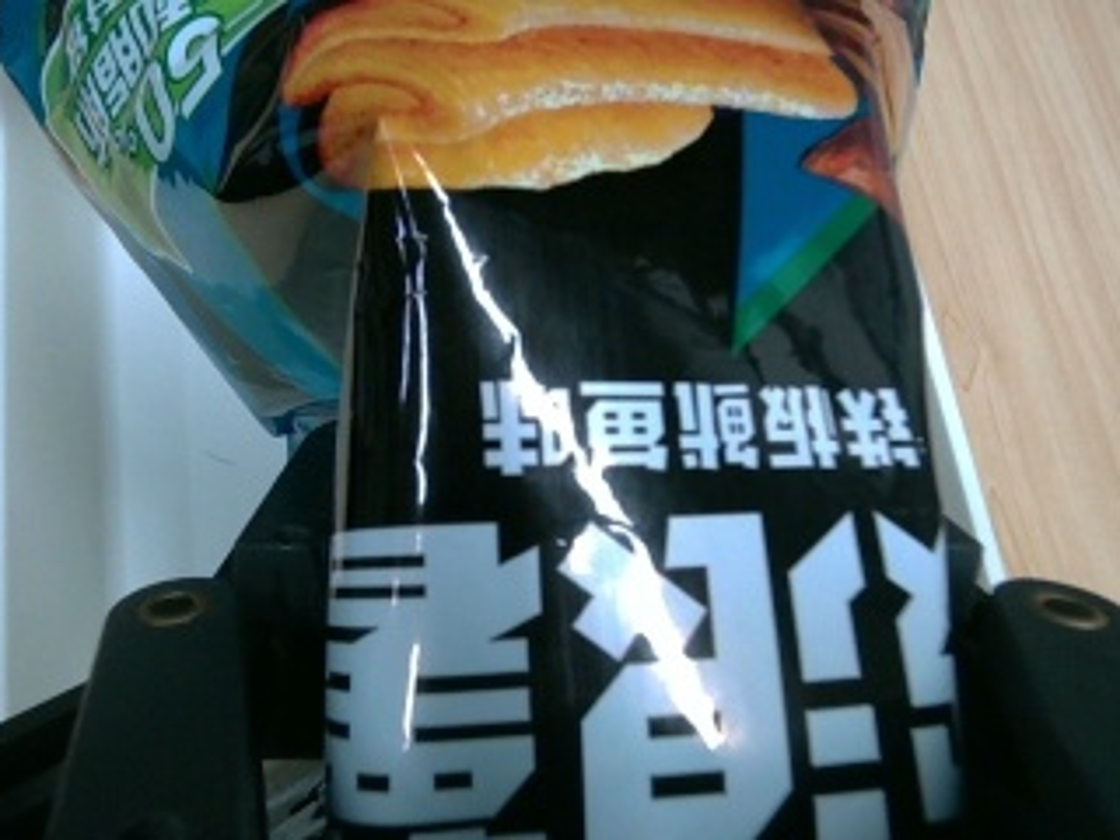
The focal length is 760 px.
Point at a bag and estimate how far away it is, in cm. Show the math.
Pixel: (621, 404)
Endpoints: (344, 437), (924, 403)
Apparent span = sqrt((924 - 344)^2 + (437 - 403)^2) = 581 px
Actual span ≈ 5.1 cm
Distance = focal length * actual span / apparent span = 760 * 5.1 / 581 = 6.7 cm
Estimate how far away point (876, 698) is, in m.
0.063
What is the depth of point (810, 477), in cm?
6.5
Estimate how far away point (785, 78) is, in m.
0.068
